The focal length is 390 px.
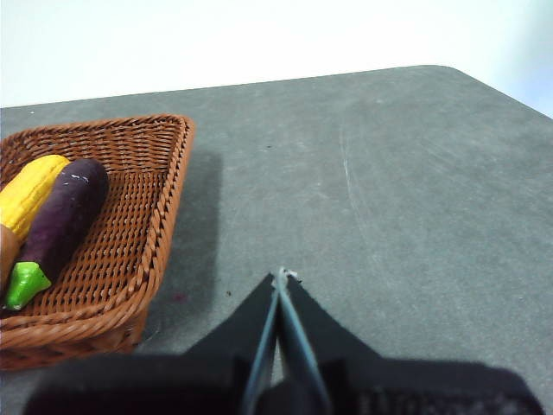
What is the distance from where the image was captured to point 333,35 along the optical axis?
0.695m

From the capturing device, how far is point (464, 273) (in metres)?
0.289

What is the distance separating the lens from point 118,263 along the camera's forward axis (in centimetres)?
30.8

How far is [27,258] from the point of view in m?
0.269

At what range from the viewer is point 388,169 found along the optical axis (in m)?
0.421

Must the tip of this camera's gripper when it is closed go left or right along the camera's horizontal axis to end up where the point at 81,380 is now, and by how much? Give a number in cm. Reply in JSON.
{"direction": "left", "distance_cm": 2.7}

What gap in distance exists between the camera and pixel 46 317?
0.654ft

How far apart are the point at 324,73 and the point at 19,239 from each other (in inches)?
22.94

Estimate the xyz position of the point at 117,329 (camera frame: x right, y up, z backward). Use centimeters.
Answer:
(-9.5, -7.1, -22.4)

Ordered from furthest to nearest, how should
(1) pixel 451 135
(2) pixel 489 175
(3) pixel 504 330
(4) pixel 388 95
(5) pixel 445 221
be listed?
(4) pixel 388 95 → (1) pixel 451 135 → (2) pixel 489 175 → (5) pixel 445 221 → (3) pixel 504 330

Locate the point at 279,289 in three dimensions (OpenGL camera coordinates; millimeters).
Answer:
(-1, -24, -114)

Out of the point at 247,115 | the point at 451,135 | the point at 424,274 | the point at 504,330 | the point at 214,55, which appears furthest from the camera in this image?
the point at 214,55

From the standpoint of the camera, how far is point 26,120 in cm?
60.5

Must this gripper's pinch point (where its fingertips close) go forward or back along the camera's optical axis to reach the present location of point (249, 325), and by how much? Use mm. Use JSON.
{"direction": "back", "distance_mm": 42}

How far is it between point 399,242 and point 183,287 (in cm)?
17.6

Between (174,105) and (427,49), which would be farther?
(427,49)

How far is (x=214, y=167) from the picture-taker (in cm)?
44.5

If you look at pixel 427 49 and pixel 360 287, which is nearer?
pixel 360 287

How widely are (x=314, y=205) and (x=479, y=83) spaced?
17.67 inches

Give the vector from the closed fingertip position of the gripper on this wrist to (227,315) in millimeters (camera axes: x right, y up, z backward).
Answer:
(-38, -49, -135)

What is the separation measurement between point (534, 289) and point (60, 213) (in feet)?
1.163

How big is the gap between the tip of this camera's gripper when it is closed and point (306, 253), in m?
0.183

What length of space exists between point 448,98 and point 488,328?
42.9 centimetres

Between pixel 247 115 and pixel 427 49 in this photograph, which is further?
pixel 427 49

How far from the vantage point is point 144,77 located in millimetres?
687

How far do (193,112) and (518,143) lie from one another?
44.0 cm

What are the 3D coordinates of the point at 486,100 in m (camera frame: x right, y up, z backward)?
(0.297, 0.155, -0.575)
